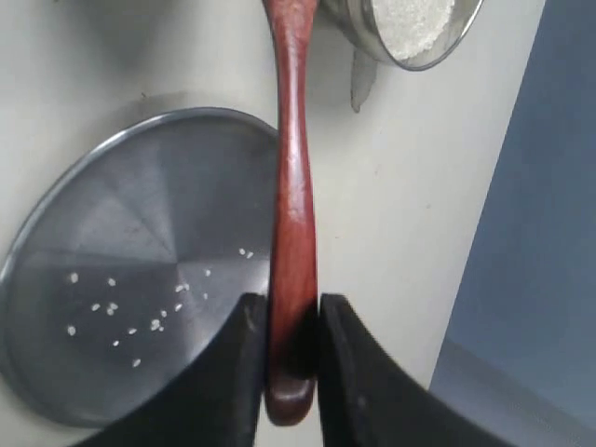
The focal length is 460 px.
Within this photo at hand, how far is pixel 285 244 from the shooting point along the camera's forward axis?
10.9cm

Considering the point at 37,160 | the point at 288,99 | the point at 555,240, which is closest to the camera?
the point at 288,99

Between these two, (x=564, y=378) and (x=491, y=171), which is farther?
(x=564, y=378)

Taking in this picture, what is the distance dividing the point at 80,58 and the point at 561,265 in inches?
34.78

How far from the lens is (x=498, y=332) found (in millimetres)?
992

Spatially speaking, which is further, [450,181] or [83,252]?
[450,181]

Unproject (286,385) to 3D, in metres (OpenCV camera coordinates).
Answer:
(-0.002, 0.042, 0.106)

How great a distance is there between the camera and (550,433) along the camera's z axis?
0.974 meters

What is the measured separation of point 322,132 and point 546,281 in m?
0.731

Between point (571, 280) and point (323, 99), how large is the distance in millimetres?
735

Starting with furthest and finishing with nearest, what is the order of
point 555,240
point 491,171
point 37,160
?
point 555,240
point 491,171
point 37,160

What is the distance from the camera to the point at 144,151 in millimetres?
232

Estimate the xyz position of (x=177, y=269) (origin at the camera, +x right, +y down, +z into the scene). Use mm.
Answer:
(-74, 40, 286)

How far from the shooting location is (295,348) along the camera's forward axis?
0.348 ft

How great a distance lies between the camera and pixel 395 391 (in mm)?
74

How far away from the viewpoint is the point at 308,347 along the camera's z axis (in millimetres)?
108

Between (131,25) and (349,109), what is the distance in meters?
0.182

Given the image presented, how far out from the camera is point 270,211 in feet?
1.052

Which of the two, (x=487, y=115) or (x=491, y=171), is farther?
(x=491, y=171)

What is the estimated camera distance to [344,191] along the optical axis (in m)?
0.390

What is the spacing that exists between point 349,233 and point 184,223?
188 millimetres

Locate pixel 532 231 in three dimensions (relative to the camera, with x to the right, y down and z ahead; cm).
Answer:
(43.9, 5.0, 86.3)

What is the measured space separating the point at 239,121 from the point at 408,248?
330 mm
